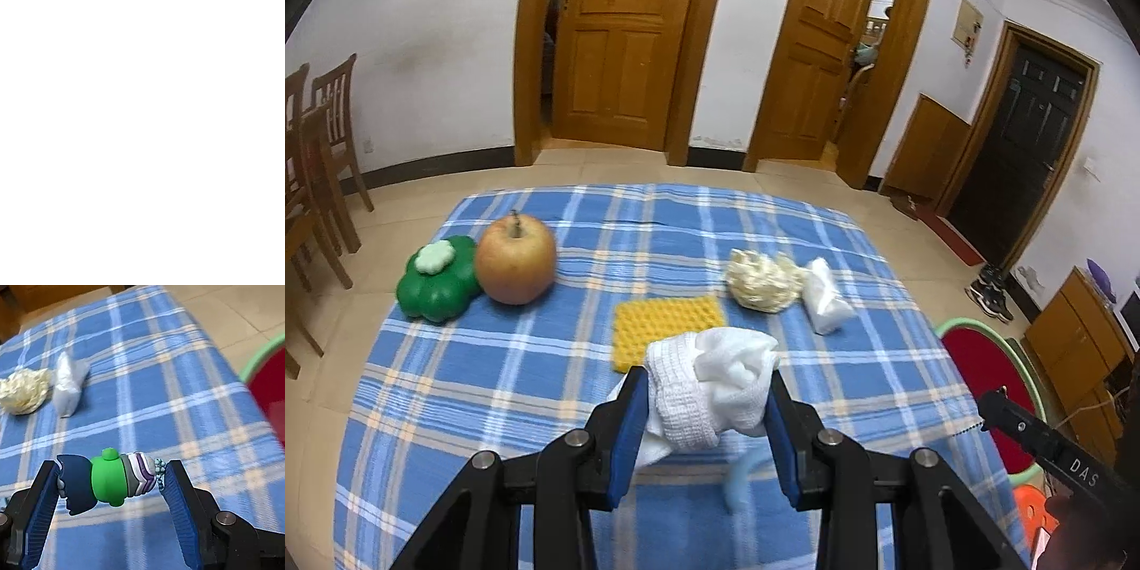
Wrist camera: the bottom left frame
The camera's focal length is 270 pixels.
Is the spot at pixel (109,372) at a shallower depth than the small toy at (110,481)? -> no
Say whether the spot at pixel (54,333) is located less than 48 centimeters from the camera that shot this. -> yes
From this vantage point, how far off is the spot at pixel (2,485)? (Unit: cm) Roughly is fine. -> That's 23 centimeters.
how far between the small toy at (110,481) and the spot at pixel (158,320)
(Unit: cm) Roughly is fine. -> I'd say 25 centimeters.
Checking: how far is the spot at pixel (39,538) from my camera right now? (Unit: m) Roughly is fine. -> 0.08 meters.
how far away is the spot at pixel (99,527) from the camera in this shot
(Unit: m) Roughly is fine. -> Estimated at 0.18 meters.
